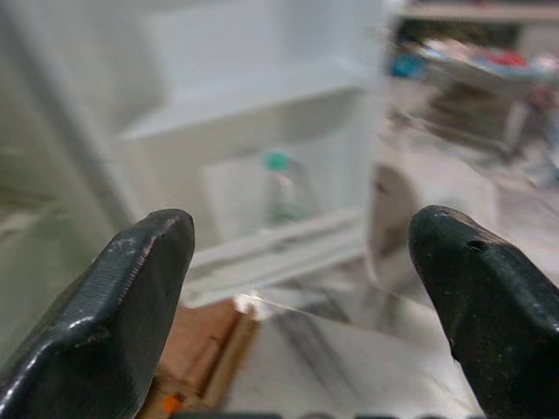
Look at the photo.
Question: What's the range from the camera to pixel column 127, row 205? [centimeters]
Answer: Around 47.4 centimeters.

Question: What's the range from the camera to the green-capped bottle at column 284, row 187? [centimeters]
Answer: Around 60.8 centimeters.

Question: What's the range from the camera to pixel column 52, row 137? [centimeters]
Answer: Around 44.5 centimeters.

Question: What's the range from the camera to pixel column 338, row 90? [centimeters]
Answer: Around 48.3 centimeters.

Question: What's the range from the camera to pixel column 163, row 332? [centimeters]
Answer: Around 7.7 centimeters.

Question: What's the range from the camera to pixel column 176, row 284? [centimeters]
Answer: Around 8.7 centimeters.

